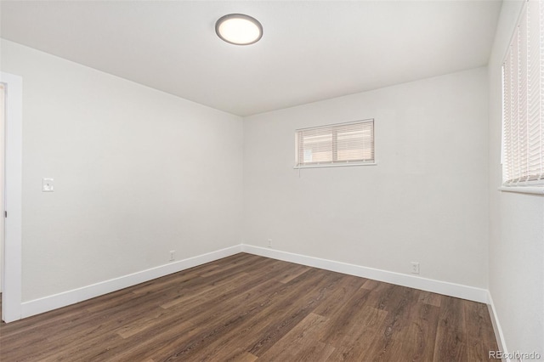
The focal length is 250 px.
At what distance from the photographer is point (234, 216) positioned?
15.4ft

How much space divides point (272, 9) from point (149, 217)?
2.90m

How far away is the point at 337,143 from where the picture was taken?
12.5ft

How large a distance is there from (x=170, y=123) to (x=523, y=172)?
3.78 metres

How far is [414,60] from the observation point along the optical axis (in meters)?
2.64

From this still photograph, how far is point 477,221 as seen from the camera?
2756 mm

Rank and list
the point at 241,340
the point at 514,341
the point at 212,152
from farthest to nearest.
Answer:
1. the point at 212,152
2. the point at 241,340
3. the point at 514,341

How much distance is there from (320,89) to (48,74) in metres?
3.11

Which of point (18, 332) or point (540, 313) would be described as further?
point (18, 332)

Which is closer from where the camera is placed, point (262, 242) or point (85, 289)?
point (85, 289)

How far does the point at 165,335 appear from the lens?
2123 mm

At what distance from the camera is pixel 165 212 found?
3.58 meters

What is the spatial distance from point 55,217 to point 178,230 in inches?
58.3

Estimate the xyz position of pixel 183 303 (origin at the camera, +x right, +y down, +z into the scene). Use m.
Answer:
(-0.97, 1.34, 2.71)

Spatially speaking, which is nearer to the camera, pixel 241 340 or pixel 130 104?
pixel 241 340

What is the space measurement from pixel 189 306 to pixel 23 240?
172 cm

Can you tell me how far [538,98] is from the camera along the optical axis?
1076mm

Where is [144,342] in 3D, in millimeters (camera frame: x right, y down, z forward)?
(-1049, 1320, 2029)

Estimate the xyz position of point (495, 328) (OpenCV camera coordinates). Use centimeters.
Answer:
(193, 127, 213)

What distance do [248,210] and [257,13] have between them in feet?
11.4

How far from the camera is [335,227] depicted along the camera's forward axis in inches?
147

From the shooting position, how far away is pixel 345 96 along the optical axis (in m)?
3.68

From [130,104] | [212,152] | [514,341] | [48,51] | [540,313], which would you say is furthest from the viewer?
[212,152]
